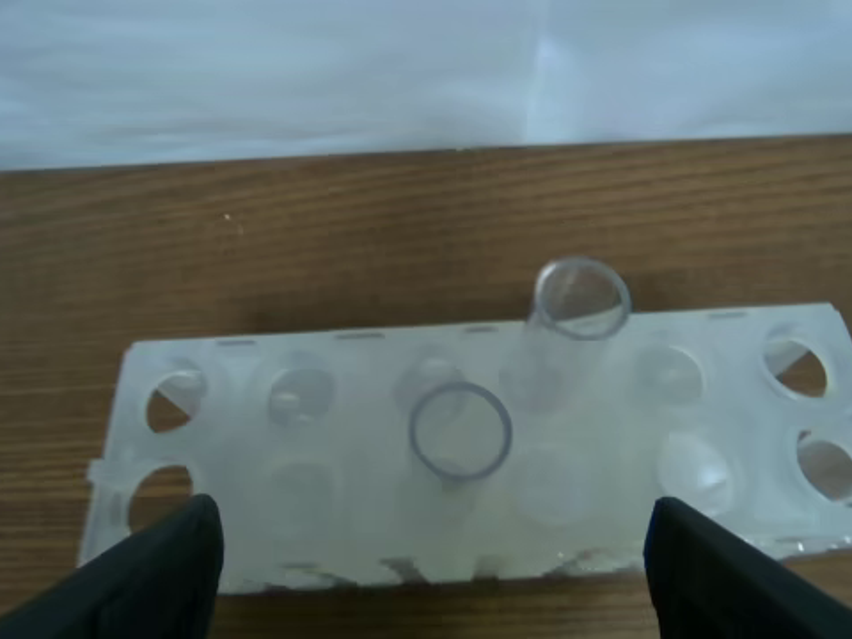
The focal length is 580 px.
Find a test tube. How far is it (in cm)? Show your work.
Pixel: (531, 380)
Opposite edges: (527, 322), (602, 351)
Size in the image = sqrt((602 - 527)^2 + (351 - 322)^2) = 80 px
Real size ≈ 1.9 cm
Depth = focal length * real size / size in the image = 580 * 1.9 / 80 = 13.8 cm
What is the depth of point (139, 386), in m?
0.143
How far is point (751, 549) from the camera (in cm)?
7.8
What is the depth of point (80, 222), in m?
0.284
